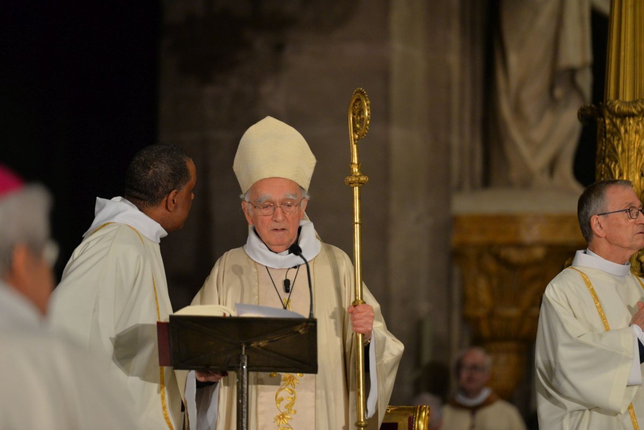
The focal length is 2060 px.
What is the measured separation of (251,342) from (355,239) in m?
1.61

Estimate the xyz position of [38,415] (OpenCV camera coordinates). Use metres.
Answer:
(-0.59, 0.42, 4.29)

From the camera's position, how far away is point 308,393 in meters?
9.66

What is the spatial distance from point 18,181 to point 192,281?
33.5ft

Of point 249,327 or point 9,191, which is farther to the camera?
point 249,327

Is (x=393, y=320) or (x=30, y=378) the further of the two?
(x=393, y=320)

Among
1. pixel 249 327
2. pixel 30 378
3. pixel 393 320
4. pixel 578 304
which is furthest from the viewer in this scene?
pixel 393 320

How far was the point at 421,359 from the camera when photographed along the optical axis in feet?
49.0

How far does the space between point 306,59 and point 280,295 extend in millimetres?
5118

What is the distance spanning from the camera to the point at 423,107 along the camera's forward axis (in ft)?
50.2

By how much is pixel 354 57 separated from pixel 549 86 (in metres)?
1.82

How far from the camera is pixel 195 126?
15.1m

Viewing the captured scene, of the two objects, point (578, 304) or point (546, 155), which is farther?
point (546, 155)

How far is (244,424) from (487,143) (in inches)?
330

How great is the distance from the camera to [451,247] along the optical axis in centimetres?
1550

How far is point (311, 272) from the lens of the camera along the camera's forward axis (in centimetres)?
997

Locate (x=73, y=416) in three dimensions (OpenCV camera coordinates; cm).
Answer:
(-53, 43, 438)

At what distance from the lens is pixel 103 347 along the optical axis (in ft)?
28.0

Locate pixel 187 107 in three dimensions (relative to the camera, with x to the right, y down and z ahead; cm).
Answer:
(-99, -79, 1518)

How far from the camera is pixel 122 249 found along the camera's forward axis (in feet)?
29.0

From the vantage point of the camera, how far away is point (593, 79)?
614 inches

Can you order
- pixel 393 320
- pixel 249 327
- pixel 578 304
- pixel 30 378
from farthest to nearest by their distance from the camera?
pixel 393 320
pixel 578 304
pixel 249 327
pixel 30 378

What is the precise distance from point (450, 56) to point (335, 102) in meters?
1.43
